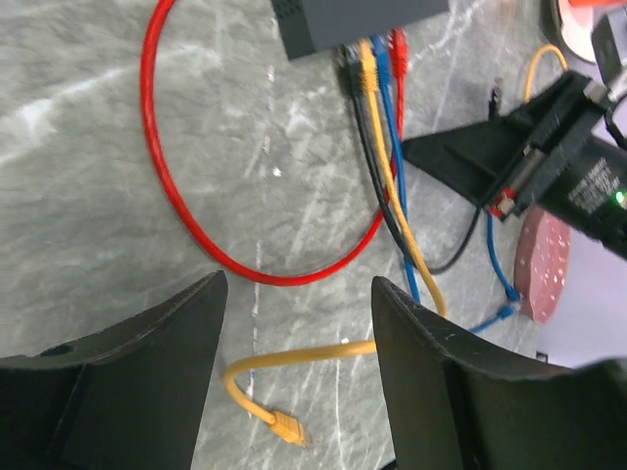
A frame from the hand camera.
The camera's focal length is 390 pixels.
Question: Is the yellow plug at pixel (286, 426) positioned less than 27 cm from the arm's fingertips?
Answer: Yes.

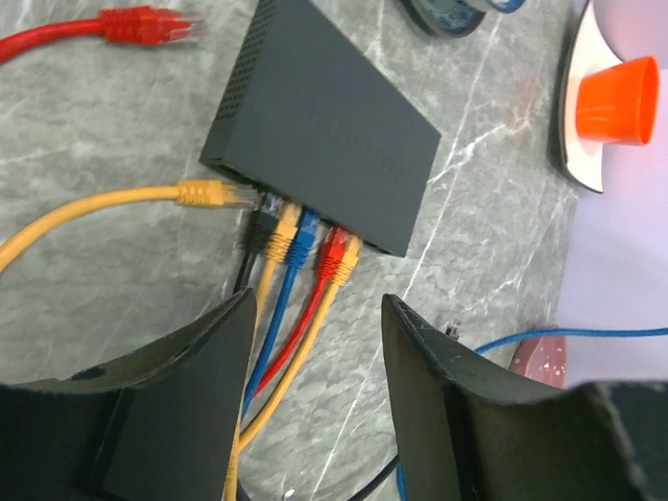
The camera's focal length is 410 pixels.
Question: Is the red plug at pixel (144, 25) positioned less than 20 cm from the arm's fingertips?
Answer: Yes.

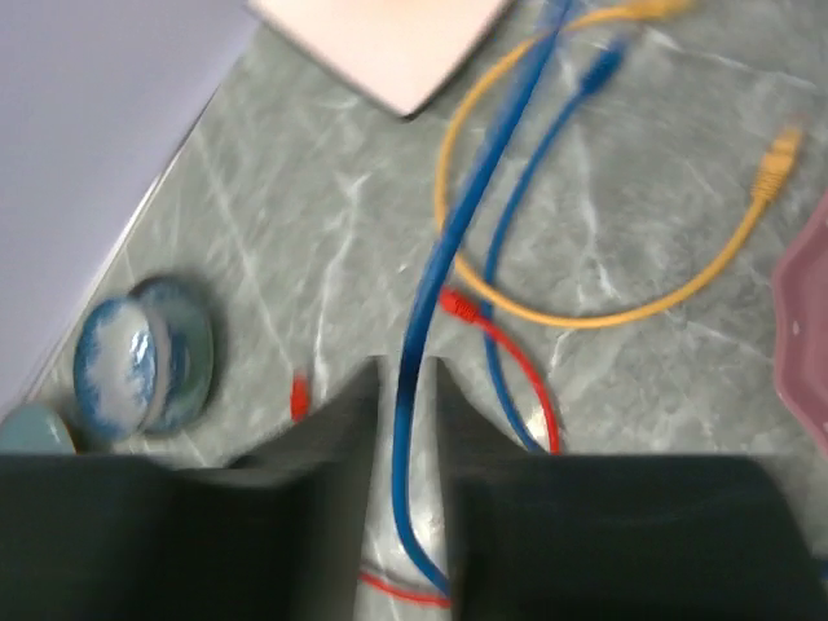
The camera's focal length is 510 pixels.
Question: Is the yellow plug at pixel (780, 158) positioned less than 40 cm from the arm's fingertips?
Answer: Yes.

